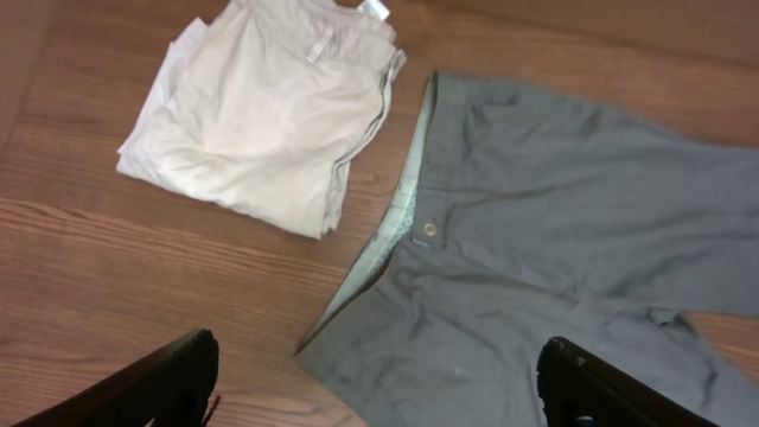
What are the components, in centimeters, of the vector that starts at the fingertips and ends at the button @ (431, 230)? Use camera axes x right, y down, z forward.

6.3, -1.3, 38.4

